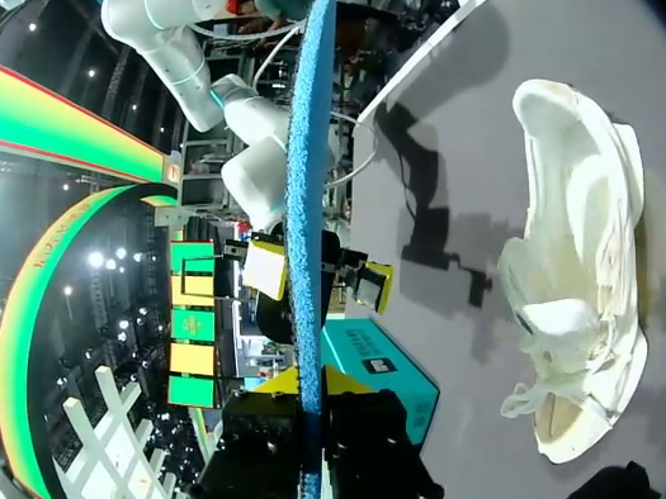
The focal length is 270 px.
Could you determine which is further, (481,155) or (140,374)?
(140,374)

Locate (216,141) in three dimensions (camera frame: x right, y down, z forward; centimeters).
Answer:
(-98.7, -94.7, 202.0)

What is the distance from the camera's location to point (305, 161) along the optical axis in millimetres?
62

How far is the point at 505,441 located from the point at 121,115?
6902 mm

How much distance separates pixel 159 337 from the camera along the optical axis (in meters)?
5.996

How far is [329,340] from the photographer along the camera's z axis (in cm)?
56.2

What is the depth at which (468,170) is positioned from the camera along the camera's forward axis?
1.109 ft

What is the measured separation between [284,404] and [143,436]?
22.931 feet

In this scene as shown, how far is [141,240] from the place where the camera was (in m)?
5.507

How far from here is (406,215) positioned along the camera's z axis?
535 mm

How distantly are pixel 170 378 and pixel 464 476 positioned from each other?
787.8 cm

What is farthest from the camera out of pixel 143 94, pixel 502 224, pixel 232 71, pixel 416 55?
pixel 143 94

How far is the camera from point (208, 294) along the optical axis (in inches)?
89.58

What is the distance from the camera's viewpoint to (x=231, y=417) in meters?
0.068

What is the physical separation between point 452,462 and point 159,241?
769.8 cm

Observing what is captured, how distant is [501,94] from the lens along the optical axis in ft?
0.821

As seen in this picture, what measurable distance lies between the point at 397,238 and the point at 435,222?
0.150 metres

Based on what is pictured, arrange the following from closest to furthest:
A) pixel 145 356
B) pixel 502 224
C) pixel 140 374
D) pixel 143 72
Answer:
pixel 502 224
pixel 143 72
pixel 140 374
pixel 145 356

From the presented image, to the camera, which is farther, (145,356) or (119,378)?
(145,356)

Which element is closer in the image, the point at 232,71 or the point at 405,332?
the point at 405,332

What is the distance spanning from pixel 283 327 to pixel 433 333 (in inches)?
11.24

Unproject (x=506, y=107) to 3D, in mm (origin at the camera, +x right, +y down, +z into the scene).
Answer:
(215, -181, 247)

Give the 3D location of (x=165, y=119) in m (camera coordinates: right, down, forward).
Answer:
(-4.260, -3.461, 5.364)
